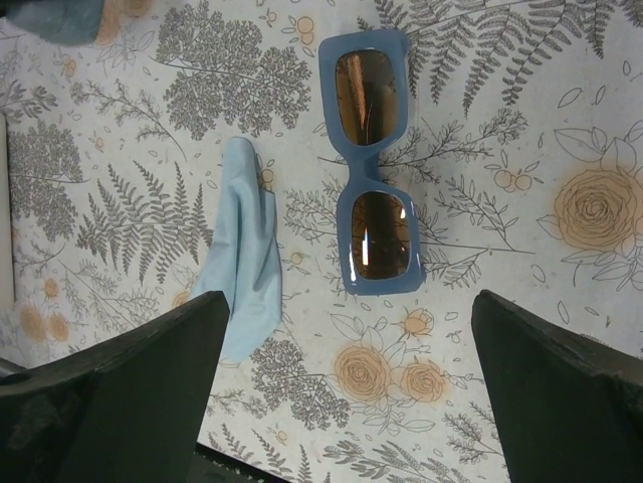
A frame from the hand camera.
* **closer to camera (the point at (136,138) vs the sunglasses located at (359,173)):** The sunglasses located at (359,173)
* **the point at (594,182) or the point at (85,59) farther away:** The point at (85,59)
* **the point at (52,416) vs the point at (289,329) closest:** The point at (52,416)
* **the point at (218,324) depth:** 14 cm
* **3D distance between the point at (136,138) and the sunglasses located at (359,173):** 20 cm
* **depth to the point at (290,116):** 28 cm
